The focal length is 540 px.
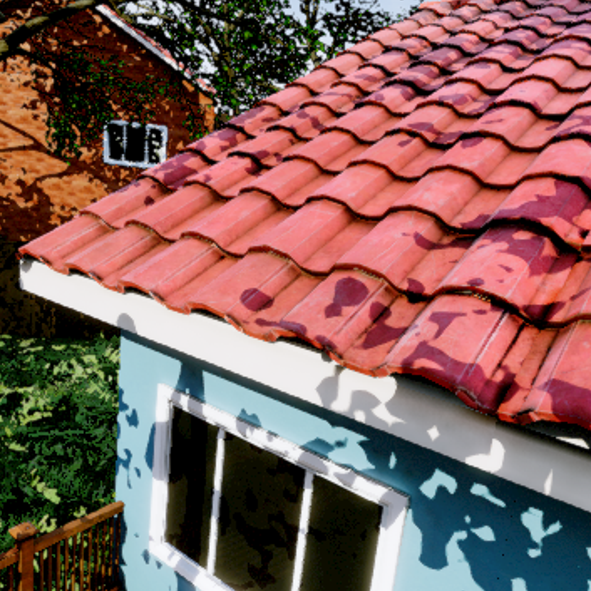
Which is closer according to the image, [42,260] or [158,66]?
[42,260]

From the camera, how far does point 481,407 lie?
1.82 m

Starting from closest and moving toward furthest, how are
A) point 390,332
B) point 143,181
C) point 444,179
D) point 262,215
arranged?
point 390,332
point 444,179
point 262,215
point 143,181

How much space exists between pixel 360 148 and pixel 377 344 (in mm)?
2128

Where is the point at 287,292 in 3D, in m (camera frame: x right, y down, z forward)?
(-0.04, -0.01, 2.64)

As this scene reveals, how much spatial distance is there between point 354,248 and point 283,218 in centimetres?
78

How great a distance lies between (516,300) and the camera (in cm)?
212

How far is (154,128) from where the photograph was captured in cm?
1810

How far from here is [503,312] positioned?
2092 millimetres

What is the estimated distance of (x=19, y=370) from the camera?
35.6 ft

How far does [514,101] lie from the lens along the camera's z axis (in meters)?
3.64

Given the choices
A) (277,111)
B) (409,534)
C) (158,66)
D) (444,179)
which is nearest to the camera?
(409,534)

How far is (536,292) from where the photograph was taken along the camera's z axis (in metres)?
2.20

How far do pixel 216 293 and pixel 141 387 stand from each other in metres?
1.85

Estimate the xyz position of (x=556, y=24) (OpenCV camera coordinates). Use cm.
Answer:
(254, -263, 525)

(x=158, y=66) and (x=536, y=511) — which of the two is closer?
(x=536, y=511)

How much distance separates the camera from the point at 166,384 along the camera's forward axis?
12.8ft

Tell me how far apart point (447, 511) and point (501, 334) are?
1.11 metres

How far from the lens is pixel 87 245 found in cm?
358

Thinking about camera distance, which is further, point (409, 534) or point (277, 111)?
point (277, 111)

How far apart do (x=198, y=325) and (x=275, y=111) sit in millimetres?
2845

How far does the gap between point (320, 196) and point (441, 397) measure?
1583mm

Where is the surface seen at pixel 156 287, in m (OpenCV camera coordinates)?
(-0.72, -0.04, 2.80)
